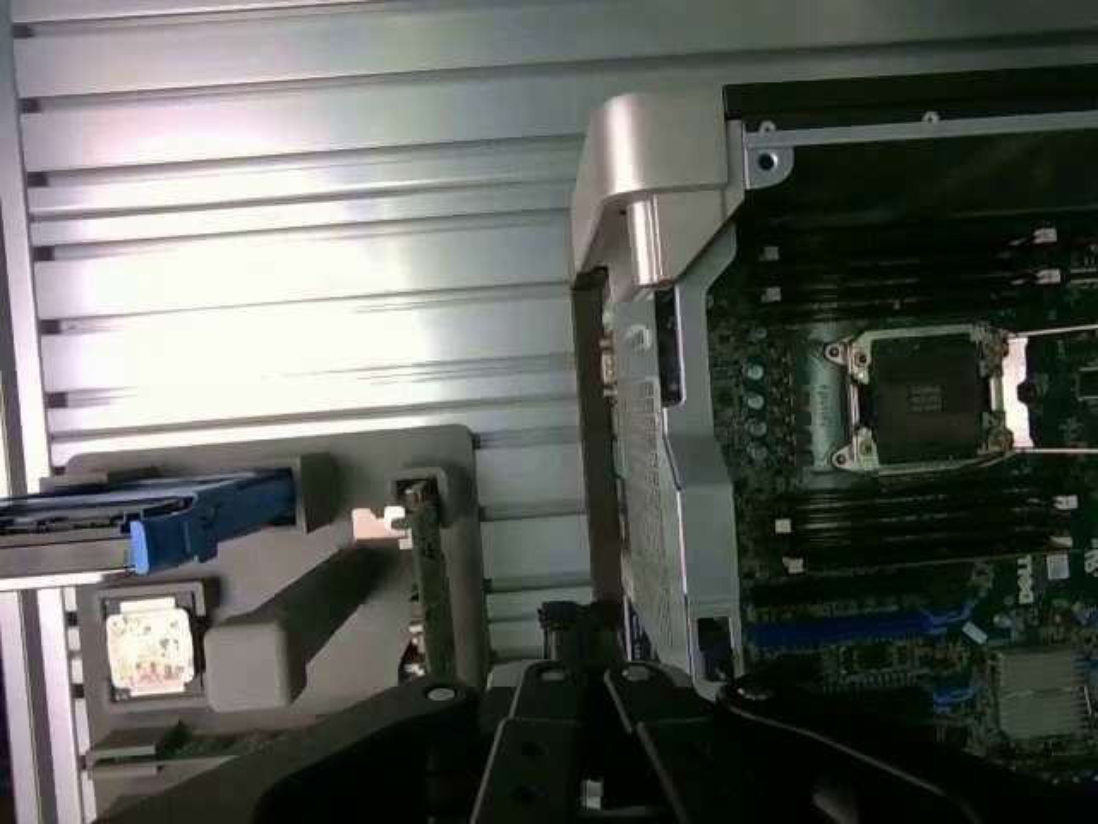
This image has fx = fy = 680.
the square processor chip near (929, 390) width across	6 centimeters
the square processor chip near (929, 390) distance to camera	35 centimeters
